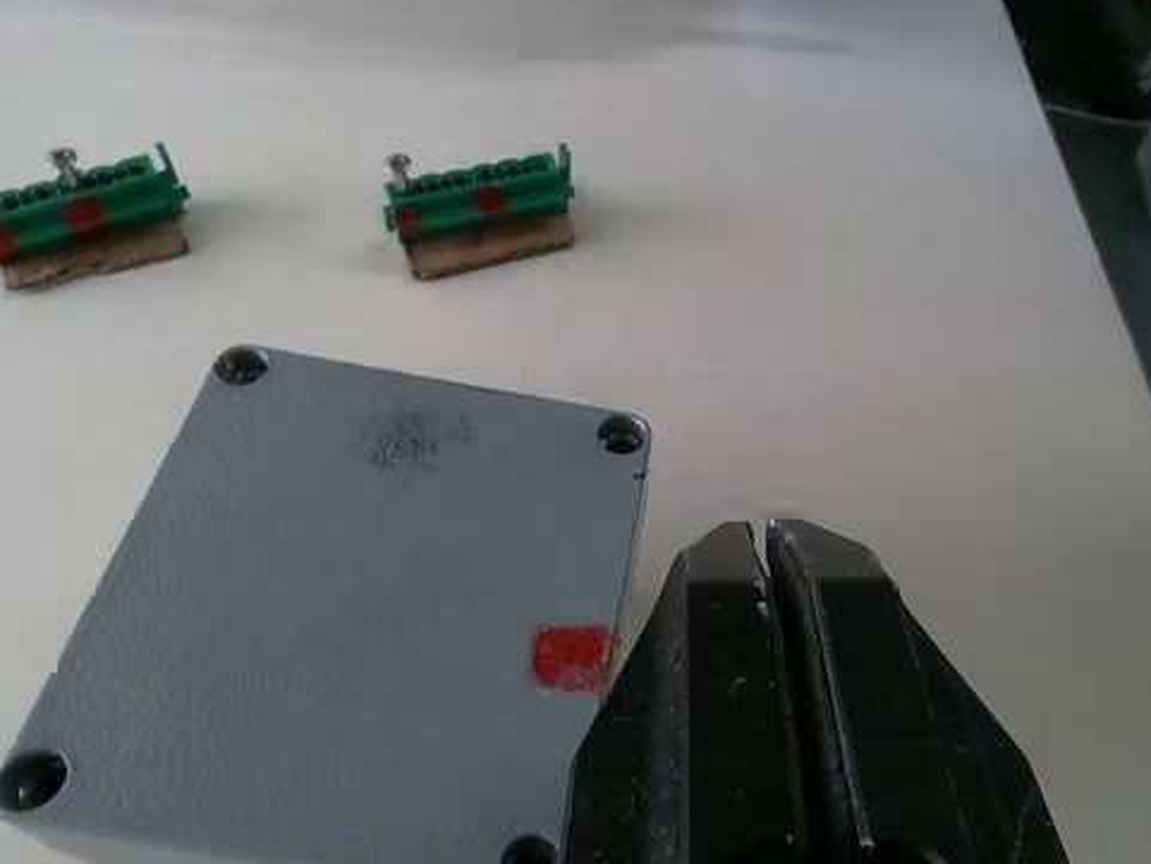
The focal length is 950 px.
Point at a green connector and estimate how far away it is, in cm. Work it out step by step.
Pixel: (518, 187)
Edge pixels: (388, 199), (571, 189)
Apparent size = sqrt((571 - 388)^2 + (199 - 189)^2) = 183 px
Real size: about 4.6 cm
Distance from the camera = focal length * real size / apparent size = 950 * 4.6 / 183 = 23.9 cm
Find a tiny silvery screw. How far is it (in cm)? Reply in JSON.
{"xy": [61, 156], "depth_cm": 21.7}
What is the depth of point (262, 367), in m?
0.152
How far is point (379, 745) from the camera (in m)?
0.121
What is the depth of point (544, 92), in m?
0.284
